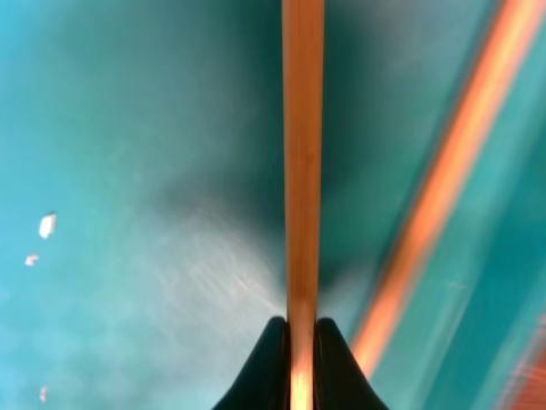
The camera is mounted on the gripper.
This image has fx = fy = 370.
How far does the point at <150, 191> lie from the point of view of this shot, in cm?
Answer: 9.6 cm
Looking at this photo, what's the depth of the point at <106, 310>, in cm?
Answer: 11.4 cm
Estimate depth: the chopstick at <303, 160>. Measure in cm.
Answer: 8.6 cm
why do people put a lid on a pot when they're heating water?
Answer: the lid traps heat and steam, so the water boils faster.
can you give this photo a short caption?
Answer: a dark gripper holds a thin wooden stick over a teal surface, with another stick off to the right.
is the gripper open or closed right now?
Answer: closed on a stick
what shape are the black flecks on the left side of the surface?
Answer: the flecks on the left aren't black, they're whitish and look like small irregular chips.
